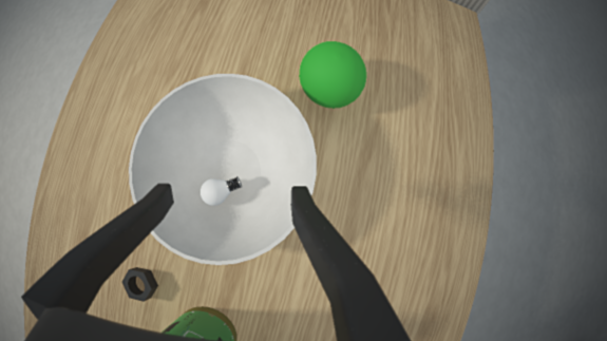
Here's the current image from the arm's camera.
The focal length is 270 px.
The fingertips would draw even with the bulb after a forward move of 8.2 centimetres.
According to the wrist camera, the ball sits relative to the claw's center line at 5.8 centimetres up.
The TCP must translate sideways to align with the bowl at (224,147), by 2.7 centimetres left.
